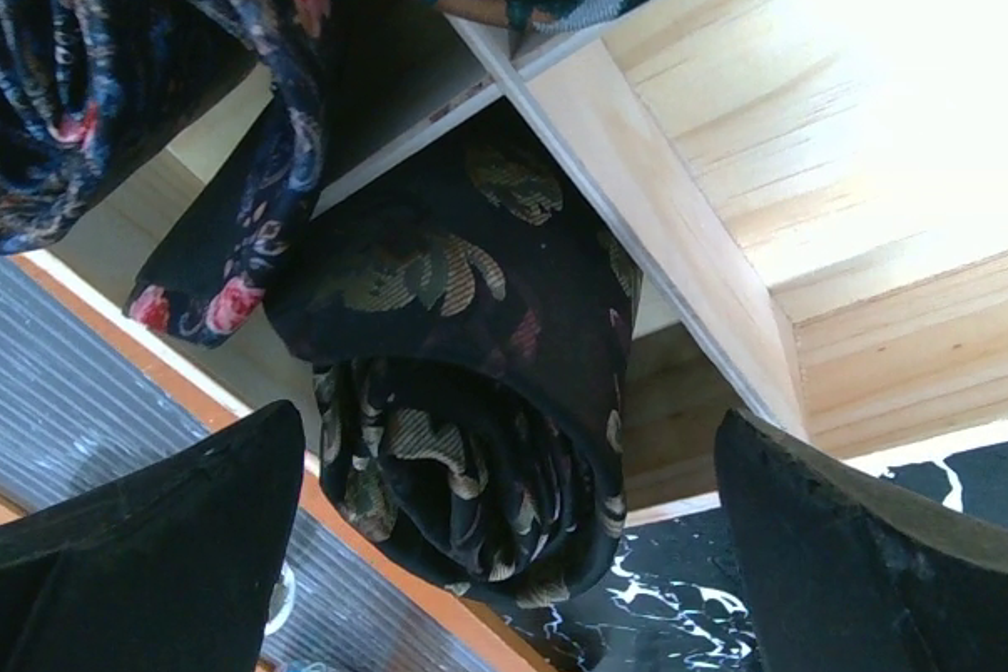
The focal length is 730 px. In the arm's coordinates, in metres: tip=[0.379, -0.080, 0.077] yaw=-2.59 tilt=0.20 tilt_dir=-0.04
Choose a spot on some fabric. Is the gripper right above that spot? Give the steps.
Fabric: pixel (450, 306)
Going straight down, the gripper lands at: (506, 415)
Error right in the image ~ -0.005 m
Error up in the image ~ 0.044 m
Image right, in the arm's axes = (cos(yaw), sin(yaw)) = (cos(-2.59), sin(-2.59)) = (-0.852, -0.524)
Image up, in the arm's axes = (-sin(yaw), cos(yaw)) = (0.524, -0.852)
Move = error right * image right + error up * image up = -0.005 * (-0.852, -0.524) + 0.044 * (0.524, -0.852) = (0.027, -0.035) m
Goal = tip + move = (0.379, -0.080) + (0.027, -0.035) = (0.406, -0.115) m
Length of the move = sqrt(0.027**2 + (-0.035)**2) = 0.044 m
Lined up (within 0.02 m)? 0.044 >= 0.02, so no
